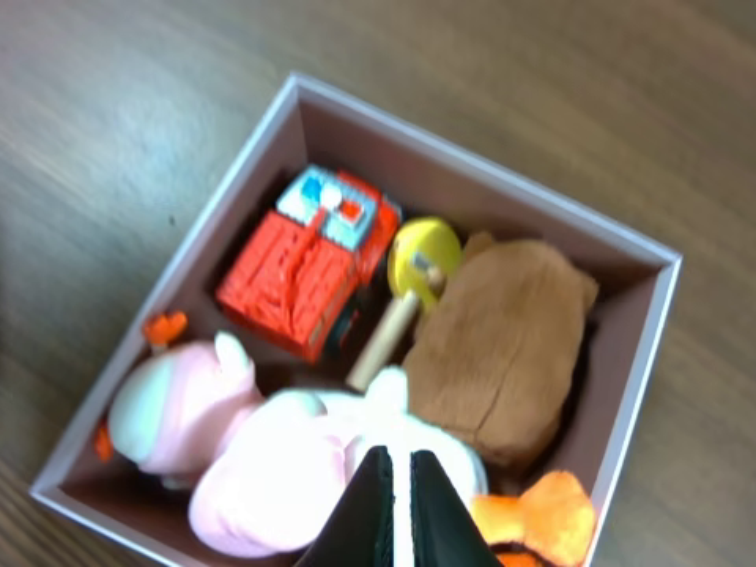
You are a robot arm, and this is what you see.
The way the brown soft toy at 490,359 must go, vertically in the frame, to land at the red toy at 318,243 is up.
In this picture, the brown soft toy at 490,359 is positioned, with respect to the red toy at 318,243, to the right.
